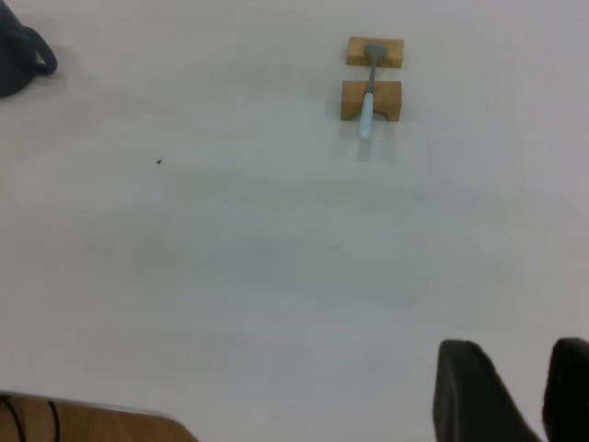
Which of these two is further from the camera: point <72, 87>, point <139, 279>? Answer in a sentence.

Seen from the camera, of point <72, 87> and point <139, 279> the further one is point <72, 87>.

How far away does point <125, 148> sit from the point where this was shot? (Unit: mm) Answer in a sentence.

Seen from the camera, point <125, 148> lies at a depth of 577 mm.

What's the length of the vector from point <139, 279> to point <72, 87>? (Unit: mm) Answer in a sentence.

The actual distance between point <139, 279> and point <72, 87> is close to 254 mm.

How far back from the lens is point <298, 91>? (Unit: mm) Answer in a sentence.

From the lens, point <298, 91> is about 608 mm away.

